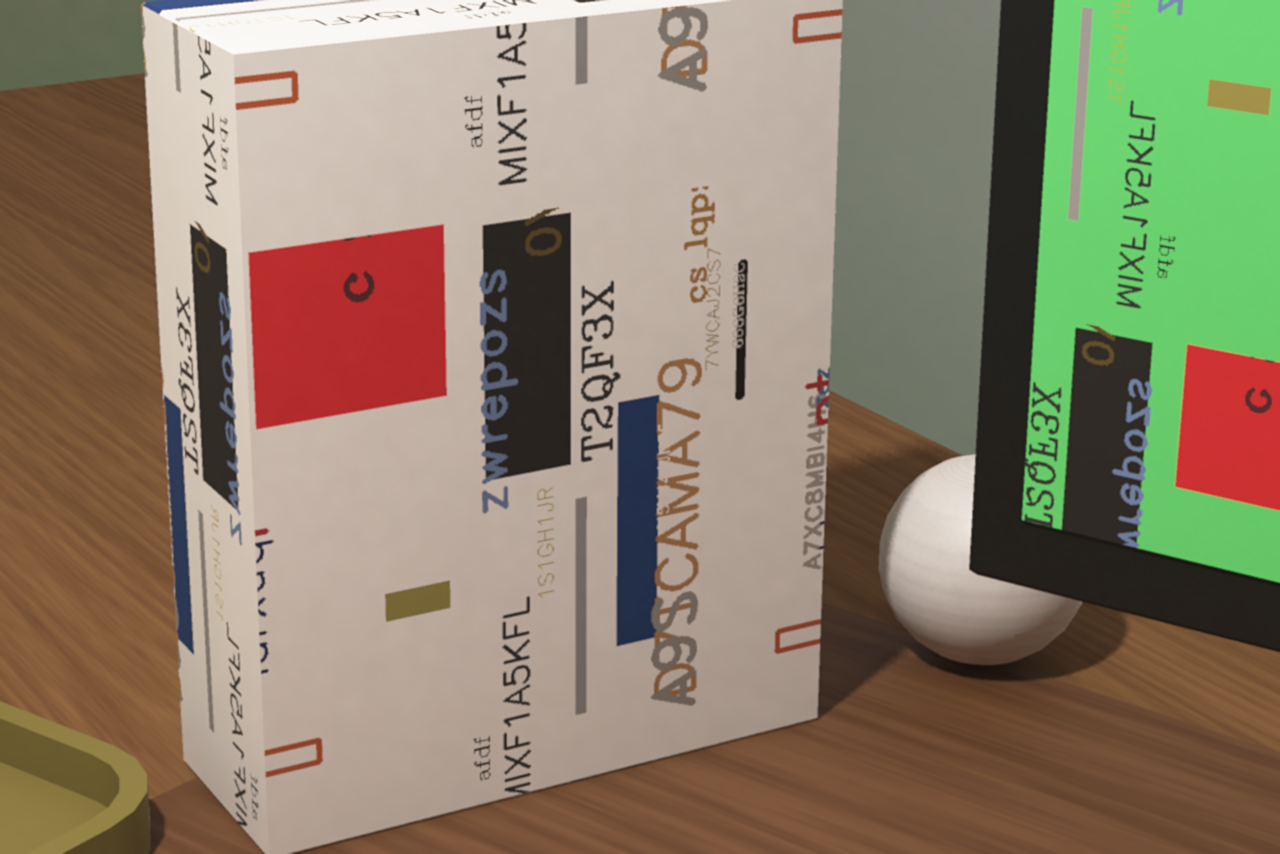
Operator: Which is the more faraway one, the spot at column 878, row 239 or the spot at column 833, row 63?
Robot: The spot at column 878, row 239.
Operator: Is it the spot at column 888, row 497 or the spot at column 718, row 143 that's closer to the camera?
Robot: That would be the spot at column 718, row 143.
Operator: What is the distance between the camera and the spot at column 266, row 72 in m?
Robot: Roughly 0.568 meters from the viewpoint.
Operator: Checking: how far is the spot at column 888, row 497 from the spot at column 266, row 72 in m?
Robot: They're about 0.334 meters apart.
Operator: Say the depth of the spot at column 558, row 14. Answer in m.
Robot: I'd estimate 0.599 meters.
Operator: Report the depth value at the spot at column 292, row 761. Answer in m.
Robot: It's roughly 0.624 meters from the lens.
